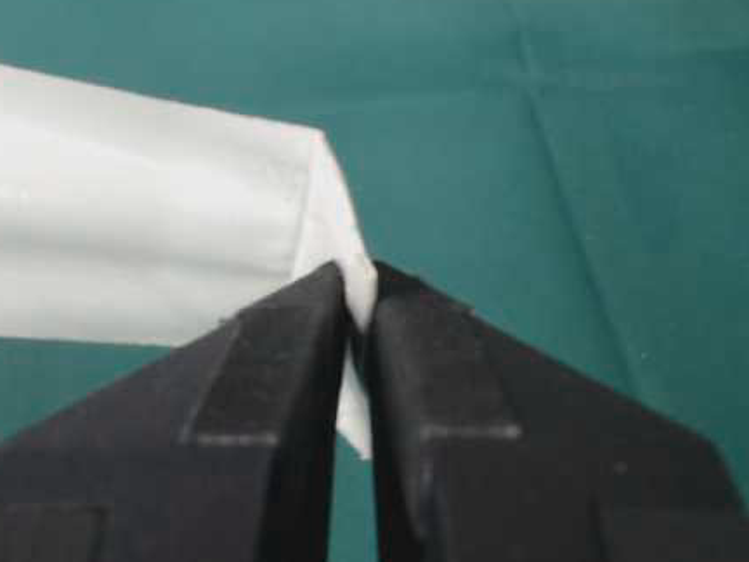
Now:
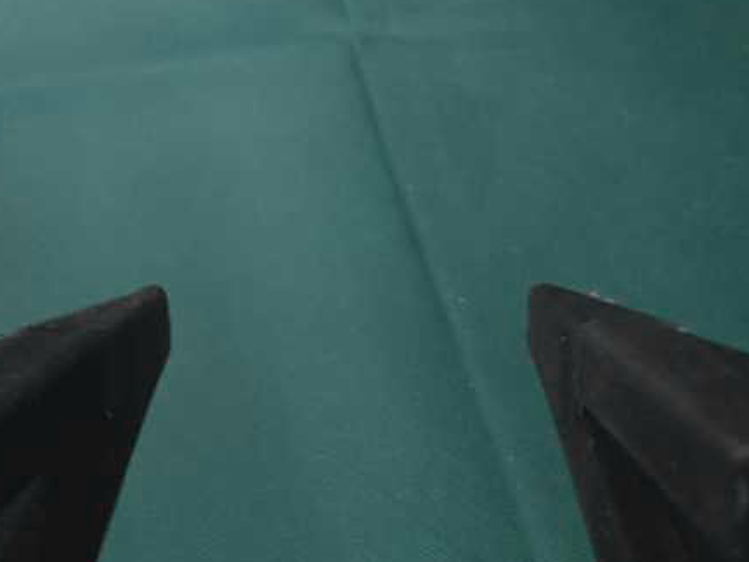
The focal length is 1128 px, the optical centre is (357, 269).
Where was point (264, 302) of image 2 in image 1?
hidden
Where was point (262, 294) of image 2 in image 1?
hidden
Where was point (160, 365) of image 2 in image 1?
on the gripper
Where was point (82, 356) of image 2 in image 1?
on the gripper
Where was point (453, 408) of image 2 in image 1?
hidden
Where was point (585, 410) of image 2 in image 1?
on the gripper
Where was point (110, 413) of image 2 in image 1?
on the gripper
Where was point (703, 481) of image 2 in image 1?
on the gripper
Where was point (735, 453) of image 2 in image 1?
on the gripper
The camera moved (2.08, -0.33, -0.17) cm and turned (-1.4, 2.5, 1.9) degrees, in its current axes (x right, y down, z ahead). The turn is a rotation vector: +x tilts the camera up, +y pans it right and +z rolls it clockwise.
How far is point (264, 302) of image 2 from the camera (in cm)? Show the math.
Same point in image 1: hidden, so can't triangulate
Depth ≈ 33.5 cm
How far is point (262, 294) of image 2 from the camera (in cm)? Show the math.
Same point in image 1: hidden, so can't triangulate
Depth ≈ 33.7 cm
